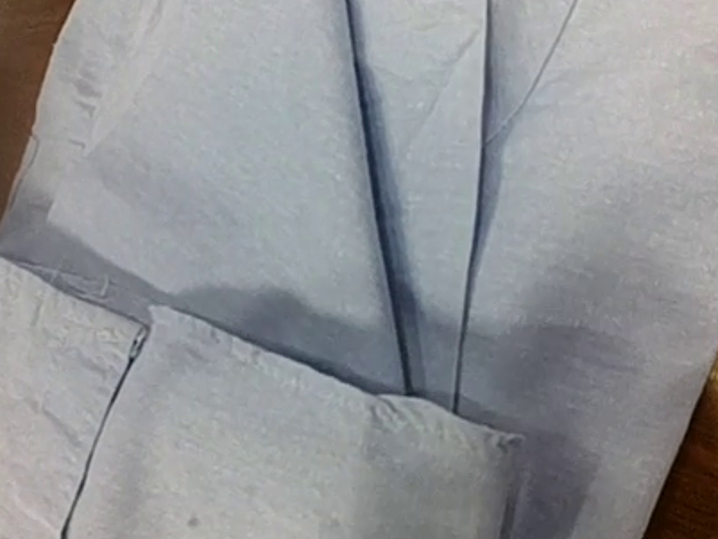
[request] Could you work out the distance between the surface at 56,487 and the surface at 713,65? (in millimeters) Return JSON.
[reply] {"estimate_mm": 196}
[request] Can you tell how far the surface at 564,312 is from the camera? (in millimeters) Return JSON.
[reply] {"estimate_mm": 120}
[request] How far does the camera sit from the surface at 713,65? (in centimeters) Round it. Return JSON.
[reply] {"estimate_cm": 11}
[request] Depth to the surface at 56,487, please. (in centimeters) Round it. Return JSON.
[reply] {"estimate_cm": 15}
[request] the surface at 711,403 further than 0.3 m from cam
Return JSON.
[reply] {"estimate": false}
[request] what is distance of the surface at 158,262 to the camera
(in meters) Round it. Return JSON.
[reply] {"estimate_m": 0.17}
